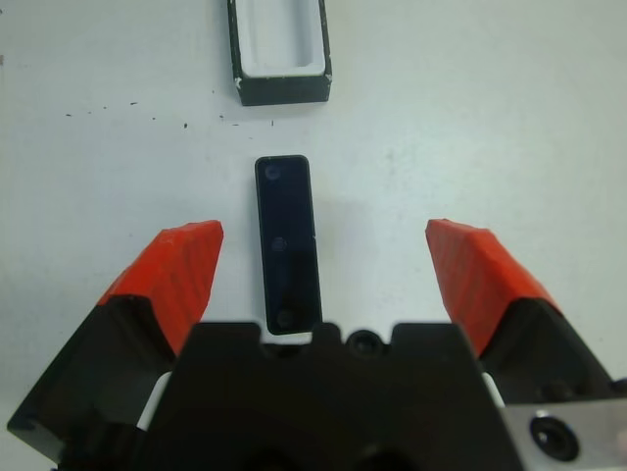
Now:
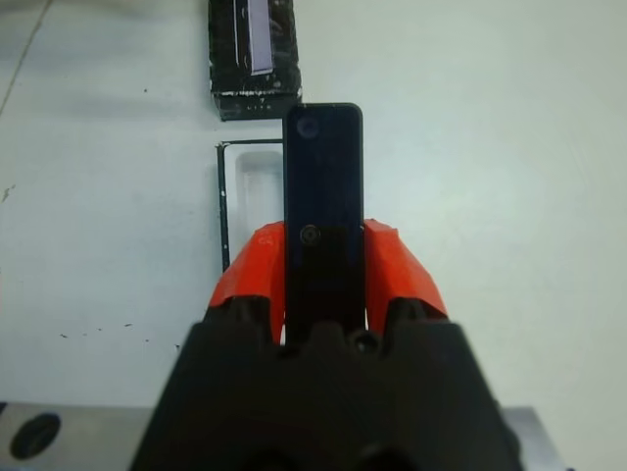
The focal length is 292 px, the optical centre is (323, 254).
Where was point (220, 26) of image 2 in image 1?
out of view
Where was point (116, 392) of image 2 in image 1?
[125, 170]
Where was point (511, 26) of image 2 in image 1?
out of view
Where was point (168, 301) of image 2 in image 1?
[174, 81]
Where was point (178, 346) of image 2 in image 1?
[188, 127]
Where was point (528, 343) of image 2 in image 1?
[562, 136]
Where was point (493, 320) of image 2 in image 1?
[525, 110]
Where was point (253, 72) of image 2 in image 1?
out of view
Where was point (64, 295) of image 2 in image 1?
[67, 76]
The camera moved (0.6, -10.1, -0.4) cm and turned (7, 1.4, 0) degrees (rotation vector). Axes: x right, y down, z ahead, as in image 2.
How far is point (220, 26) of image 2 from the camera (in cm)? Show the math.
In image 1: out of view, so can't triangulate
Estimated depth ~ 17.4 cm
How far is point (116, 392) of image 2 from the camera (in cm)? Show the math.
In image 1: (125, 170)
Lens distortion: small
Without the rotation = (125, 170) rotated by (-7, -1.4, 0) degrees = (120, 206)
Parallax in y = 206 - 392 = -186 px
Pixels from centre = 206 - 254 = -48 px
Depth = (focal length * move down - pixels from centre * move ahead) / parallax = (292 * (-10.1) - (-48) * (-0.4)) / (-186) = (-2949.2 - 19.2) / (-186) = -2968.4 / (-186) = 16.0 cm
